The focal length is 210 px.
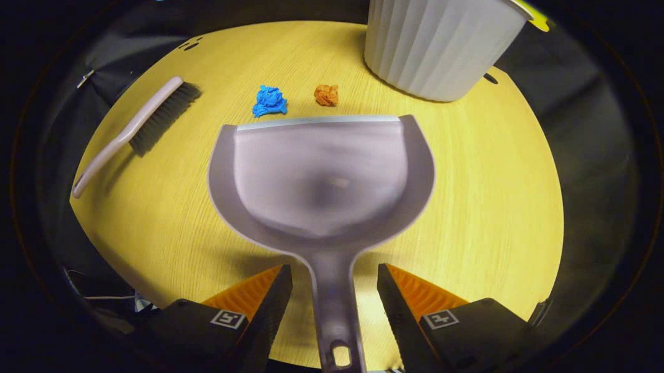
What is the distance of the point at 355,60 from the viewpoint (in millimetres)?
272

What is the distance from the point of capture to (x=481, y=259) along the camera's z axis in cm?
16.6

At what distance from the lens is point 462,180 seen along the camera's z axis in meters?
0.200

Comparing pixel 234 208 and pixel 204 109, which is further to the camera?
pixel 204 109

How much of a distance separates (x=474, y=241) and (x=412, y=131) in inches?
6.15

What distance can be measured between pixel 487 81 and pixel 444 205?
0.371m

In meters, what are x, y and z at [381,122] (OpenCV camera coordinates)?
(0.052, -0.075, 0.195)

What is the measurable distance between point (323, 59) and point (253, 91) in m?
0.134

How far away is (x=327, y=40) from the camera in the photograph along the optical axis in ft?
0.980

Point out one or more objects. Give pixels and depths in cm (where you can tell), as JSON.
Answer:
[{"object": "pale dustpan", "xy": [319, 173], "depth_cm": 19.1}, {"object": "small broom", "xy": [135, 129]}, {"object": "round yellow wooden worktop", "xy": [497, 204], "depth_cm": 18.9}, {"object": "ribbed pale bin", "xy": [437, 36]}, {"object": "blue scrap", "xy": [269, 100], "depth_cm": 20.9}, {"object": "smaller orange scrap", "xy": [326, 94], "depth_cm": 21.8}]

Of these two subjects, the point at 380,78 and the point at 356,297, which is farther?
the point at 380,78

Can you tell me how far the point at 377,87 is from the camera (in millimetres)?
247

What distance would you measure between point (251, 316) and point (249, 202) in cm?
12.7

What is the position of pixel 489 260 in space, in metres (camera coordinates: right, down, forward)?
(0.185, 0.100, 0.164)

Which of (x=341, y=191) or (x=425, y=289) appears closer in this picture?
(x=425, y=289)

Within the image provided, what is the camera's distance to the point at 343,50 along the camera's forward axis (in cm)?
28.4

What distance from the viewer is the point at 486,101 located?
0.829 feet

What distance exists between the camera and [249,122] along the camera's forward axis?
21.9 centimetres
